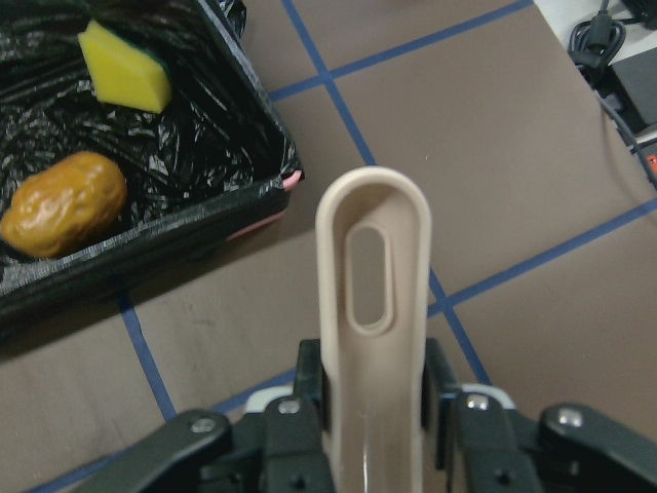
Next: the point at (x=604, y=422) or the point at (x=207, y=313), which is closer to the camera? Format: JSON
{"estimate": "point at (x=604, y=422)"}
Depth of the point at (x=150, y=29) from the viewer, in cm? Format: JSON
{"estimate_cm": 39.7}
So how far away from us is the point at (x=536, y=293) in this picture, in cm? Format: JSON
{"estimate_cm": 41.8}
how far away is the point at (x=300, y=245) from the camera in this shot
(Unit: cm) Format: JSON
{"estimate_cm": 41.0}
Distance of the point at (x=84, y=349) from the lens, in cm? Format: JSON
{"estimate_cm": 37.7}
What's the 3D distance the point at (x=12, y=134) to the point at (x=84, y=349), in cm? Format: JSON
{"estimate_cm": 18.9}
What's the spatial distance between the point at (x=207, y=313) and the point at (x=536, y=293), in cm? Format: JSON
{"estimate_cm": 28.1}
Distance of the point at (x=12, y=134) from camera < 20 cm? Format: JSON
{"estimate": false}
